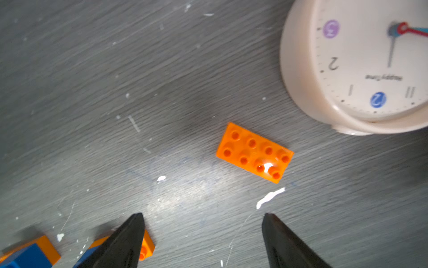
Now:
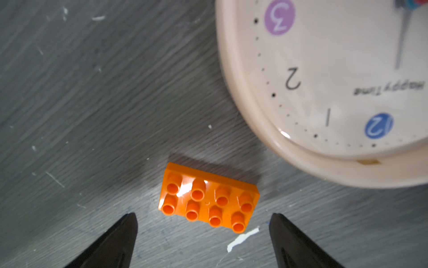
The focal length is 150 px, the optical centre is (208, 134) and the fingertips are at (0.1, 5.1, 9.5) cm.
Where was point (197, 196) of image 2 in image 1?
[251, 144]
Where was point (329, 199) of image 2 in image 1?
[339, 167]
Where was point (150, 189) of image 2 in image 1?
[208, 142]
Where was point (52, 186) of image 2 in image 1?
[129, 129]
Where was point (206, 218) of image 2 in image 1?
[252, 167]
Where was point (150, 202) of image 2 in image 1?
[205, 154]
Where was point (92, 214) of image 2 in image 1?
[154, 159]
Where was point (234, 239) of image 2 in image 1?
[263, 197]
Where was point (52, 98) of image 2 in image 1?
[157, 59]
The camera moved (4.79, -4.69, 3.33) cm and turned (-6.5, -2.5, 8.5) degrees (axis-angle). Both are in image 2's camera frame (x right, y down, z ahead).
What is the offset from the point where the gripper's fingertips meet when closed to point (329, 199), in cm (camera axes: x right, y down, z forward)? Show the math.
Same point in image 1: (339, 167)
Lens distortion: small
Corrected for the turn = (339, 167) rotated by (6.5, 2.5, -8.5) degrees = (352, 130)
Disparity in y = 130 - 199 = -69 px
Pixels from centre = 130 - 134 = -4 px
Depth = (focal length * move down - pixels from centre * move ahead) / disparity = (150 * (-4.69) - (-4) * 3.33) / (-69) = (-703.5 - (-13.32)) / (-69) = -690.18 / (-69) = 10.0 cm
Right of the camera ~ 8.1 cm
Down from the camera ~ 4.0 cm
Offset = (right, down, depth) - fingertips = (8.1, 4.0, 10.0) - (0.1, 5.1, 9.5) = (8.0, -1.1, 0.5) cm
Would the fingertips close on that exact spot? no
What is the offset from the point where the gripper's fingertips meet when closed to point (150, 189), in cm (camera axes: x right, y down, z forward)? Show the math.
Same point in image 1: (208, 142)
Lens distortion: small
Corrected for the turn = (208, 142) rotated by (6.5, 2.5, -8.5) degrees = (214, 124)
Disparity in y = 124 - 189 = -65 px
Pixels from centre = 124 - 134 = -10 px
Depth = (focal length * move down - pixels from centre * move ahead) / disparity = (150 * (-4.69) - (-10) * 3.33) / (-65) = (-703.5 - (-33.3)) / (-65) = -670.2 / (-65) = 10.3 cm
Right of the camera ~ -3.9 cm
Down from the camera ~ 3.5 cm
Offset = (right, down, depth) - fingertips = (-3.9, 3.5, 10.3) - (0.1, 5.1, 9.5) = (-4.0, -1.6, 0.8) cm
Would the fingertips close on that exact spot? maybe
